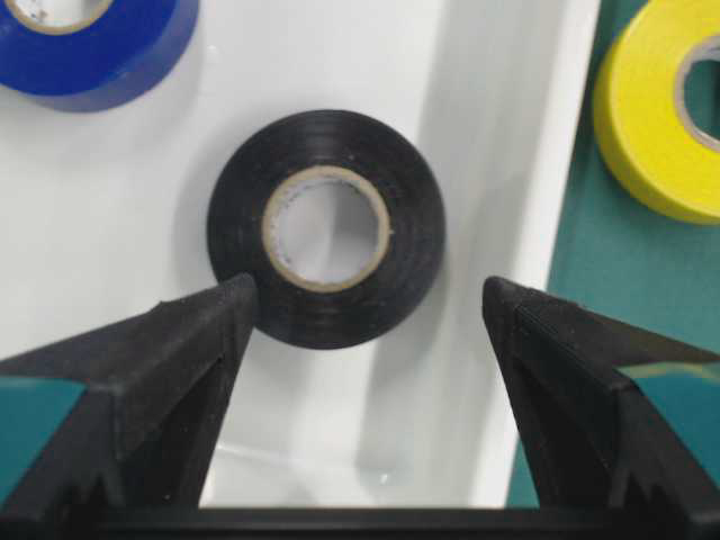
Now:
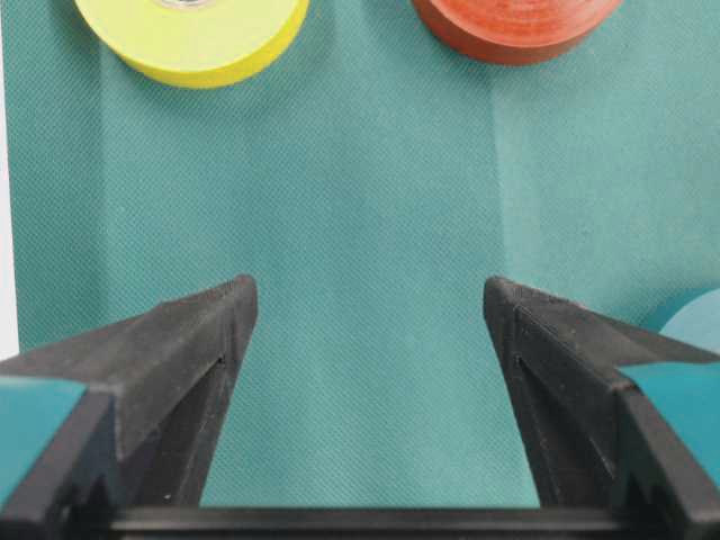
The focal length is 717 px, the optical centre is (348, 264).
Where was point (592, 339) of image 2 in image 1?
on the gripper
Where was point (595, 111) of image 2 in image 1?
out of view
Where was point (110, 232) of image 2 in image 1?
hidden
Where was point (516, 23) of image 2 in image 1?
out of view
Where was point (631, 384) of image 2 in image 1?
on the gripper
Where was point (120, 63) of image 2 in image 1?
[607, 175]
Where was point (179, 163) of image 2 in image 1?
[642, 292]
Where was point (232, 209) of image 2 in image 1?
hidden
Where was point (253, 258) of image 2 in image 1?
hidden
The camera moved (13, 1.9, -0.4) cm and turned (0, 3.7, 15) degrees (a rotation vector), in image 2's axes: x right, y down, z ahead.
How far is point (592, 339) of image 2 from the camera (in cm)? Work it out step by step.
In image 1: it moves with the camera, so can't triangulate
Depth by eye ≈ 11.5 cm
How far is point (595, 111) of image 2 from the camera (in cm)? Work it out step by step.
In image 1: out of view, so can't triangulate
Depth by eye ≈ 23.2 cm
